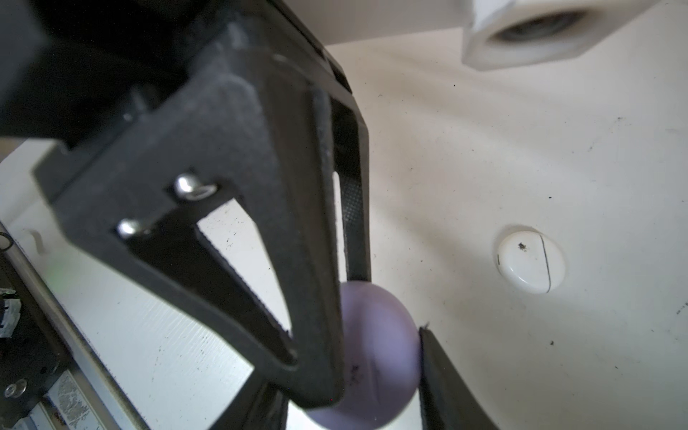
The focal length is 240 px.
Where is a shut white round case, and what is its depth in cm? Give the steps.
Location: (531, 260)
Edge pixels: (514, 284), (548, 238)
Apparent size = sqrt((548 - 514)**2 + (284 - 238)**2) = 57 px
True size ~ 4.7 cm
Depth = focal length * true size / apparent size = 240 * 4.7 / 57 = 19.8 cm
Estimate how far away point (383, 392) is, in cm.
8.0
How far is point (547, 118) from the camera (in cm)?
26.8
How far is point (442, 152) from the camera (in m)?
0.269
